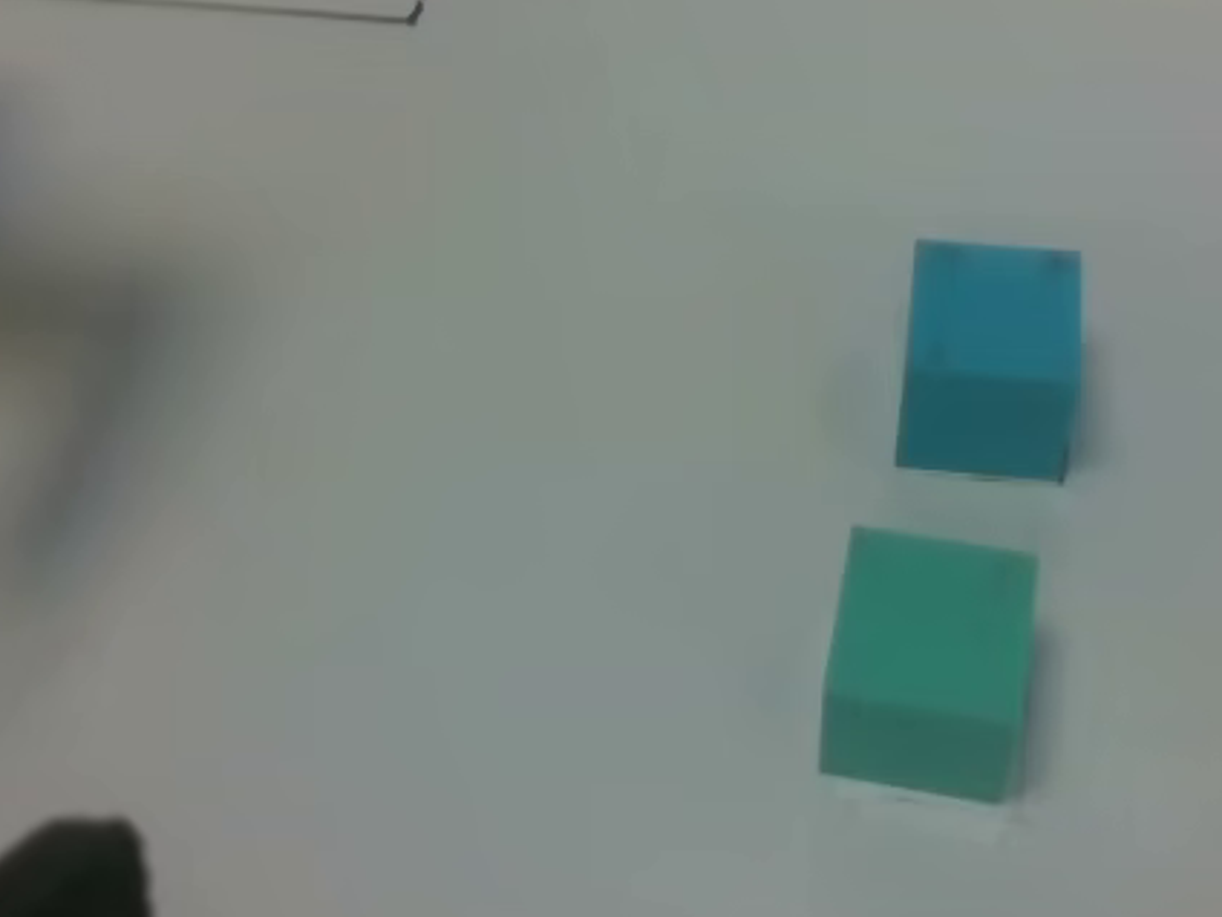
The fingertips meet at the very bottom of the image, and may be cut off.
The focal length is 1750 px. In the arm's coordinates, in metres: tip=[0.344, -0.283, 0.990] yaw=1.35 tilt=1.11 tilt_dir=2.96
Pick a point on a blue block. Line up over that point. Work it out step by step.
Blue block: pixel (992, 327)
Where the gripper would land: below the image
Offset right in the image ≈ 0.065 m
Offset up in the image ≈ 0.229 m
Image right, in the arm's axes = (cos(yaw), sin(yaw)) = (cos(1.35), sin(1.35)) = (0.219, 0.976)
Image up, in the arm's axes = (-sin(yaw), cos(yaw)) = (-0.976, 0.219)
Move = offset right × image right + offset up × image up = 0.065 × (0.219, 0.976) + 0.229 × (-0.976, 0.219) = (-0.209, 0.114) m
Goal = tip + move = (0.344, -0.283) + (-0.209, 0.114) = (0.135, -0.169) m
Length of the move = √((-0.209)² + 0.114²) = 0.238 m
Lined up to begin with (within 0.02 m)? 0.238 ≥ 0.02, so no
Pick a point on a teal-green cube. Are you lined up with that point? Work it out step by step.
Teal-green cube: pixel (935, 615)
Where the gripper would land: below the image
Offset right in the image ≈ 0.044 m
Offset up in the image ≈ 0.153 m
Image right, in the arm's axes = (cos(yaw), sin(yaw)) = (cos(1.35), sin(1.35)) = (0.219, 0.976)
Image up, in the arm's axes = (-sin(yaw), cos(yaw)) = (-0.976, 0.219)
Move = offset right × image right + offset up × image up = 0.044 × (0.219, 0.976) + 0.153 × (-0.976, 0.219) = (-0.140, 0.076) m
Goal = tip + move = (0.344, -0.283) + (-0.140, 0.076) = (0.204, -0.207) m
Length of the move = √((-0.140)² + 0.076²) = 0.159 m
Lined up (within 0.02 m)? 0.159 ≥ 0.02, so no
